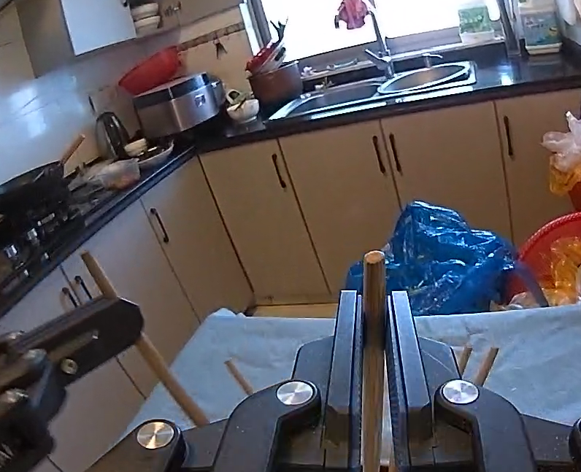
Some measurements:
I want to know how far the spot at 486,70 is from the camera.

136 centimeters

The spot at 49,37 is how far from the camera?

141 centimeters

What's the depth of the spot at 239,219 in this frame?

178 centimeters

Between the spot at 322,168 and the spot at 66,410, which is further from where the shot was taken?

The spot at 322,168

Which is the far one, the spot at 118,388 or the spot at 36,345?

The spot at 118,388

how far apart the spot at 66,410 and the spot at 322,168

113 centimeters

